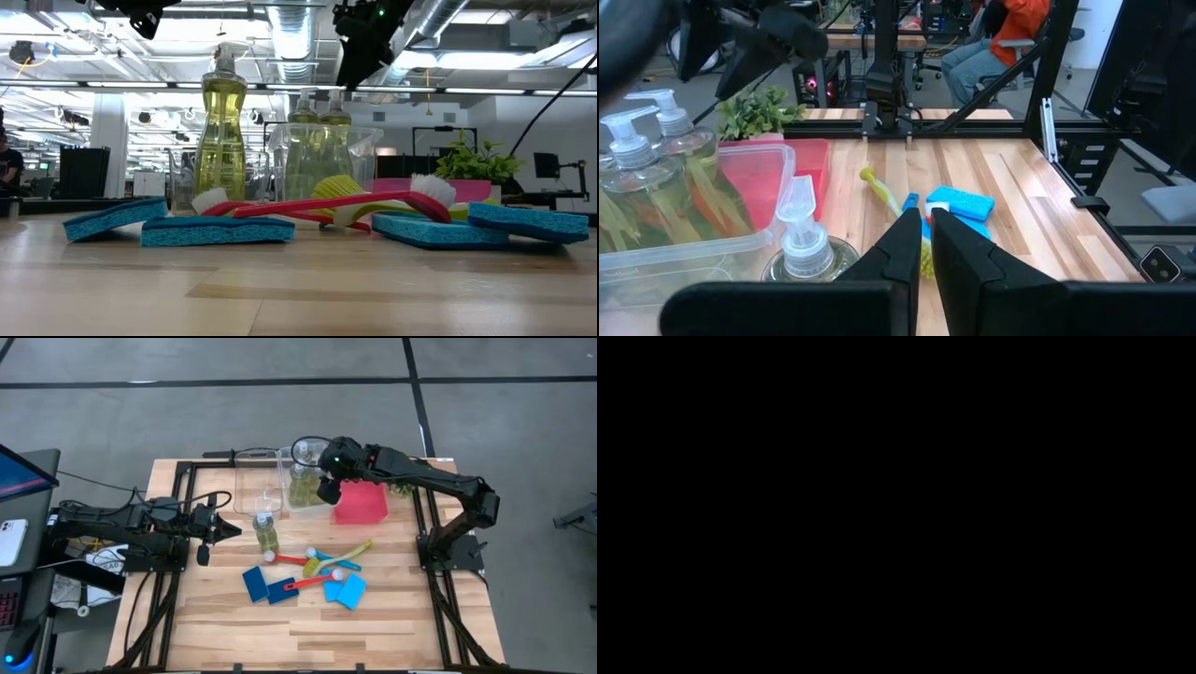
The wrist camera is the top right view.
TCP vertical move in camera frame for the lone bottle located at 805,243: down
the lone bottle located at 805,243 left/right of gripper: left
the lone bottle located at 805,243 forward offset from the fingertips along the gripper's pointing direction: 43 millimeters
